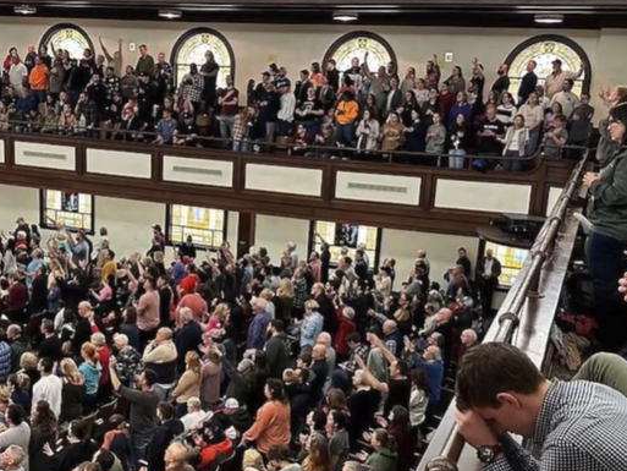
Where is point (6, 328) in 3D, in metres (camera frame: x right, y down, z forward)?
(-3.68, 1.11, 8.79)

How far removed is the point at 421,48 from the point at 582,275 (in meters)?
10.8

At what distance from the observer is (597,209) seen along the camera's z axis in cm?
441

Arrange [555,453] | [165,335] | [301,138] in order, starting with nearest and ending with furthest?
[555,453] < [165,335] < [301,138]

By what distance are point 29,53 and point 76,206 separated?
377 centimetres

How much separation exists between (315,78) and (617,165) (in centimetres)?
1014

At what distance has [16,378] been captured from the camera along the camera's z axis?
7009 millimetres

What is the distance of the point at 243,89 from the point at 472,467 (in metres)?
15.0

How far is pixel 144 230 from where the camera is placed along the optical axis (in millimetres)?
17613

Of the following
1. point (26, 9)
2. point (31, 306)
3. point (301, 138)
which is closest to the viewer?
point (31, 306)

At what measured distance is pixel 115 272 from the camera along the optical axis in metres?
12.5

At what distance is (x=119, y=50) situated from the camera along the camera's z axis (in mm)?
17167

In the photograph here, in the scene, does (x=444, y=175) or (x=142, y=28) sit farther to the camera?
(x=142, y=28)

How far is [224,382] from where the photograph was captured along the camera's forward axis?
8.50m

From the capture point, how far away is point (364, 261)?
1308 centimetres

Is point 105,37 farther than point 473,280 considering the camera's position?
Yes

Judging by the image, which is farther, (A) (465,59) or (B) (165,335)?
(A) (465,59)

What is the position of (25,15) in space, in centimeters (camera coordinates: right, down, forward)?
(-708, -540, 1806)

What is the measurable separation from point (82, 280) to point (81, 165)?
4.29 metres

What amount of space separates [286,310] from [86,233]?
9174 millimetres

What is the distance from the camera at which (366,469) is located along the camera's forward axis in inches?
229

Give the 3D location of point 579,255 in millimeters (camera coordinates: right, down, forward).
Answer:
(2134, 158, 6102)

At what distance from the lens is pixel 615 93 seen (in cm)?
486
